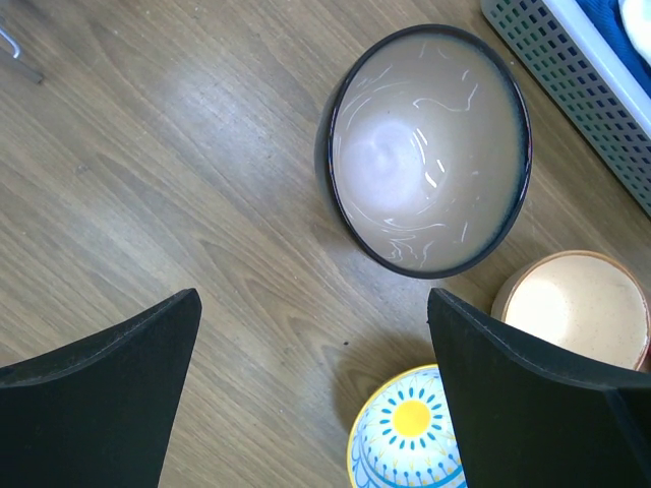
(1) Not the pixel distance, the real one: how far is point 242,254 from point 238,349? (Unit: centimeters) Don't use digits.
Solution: Seven centimetres
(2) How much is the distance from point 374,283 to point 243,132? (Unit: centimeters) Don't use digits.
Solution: Sixteen centimetres
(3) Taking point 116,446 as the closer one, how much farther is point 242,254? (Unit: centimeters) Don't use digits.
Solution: Twenty-two centimetres
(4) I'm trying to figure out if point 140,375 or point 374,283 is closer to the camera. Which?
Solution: Point 140,375
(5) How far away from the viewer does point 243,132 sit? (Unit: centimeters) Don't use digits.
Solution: Thirty centimetres
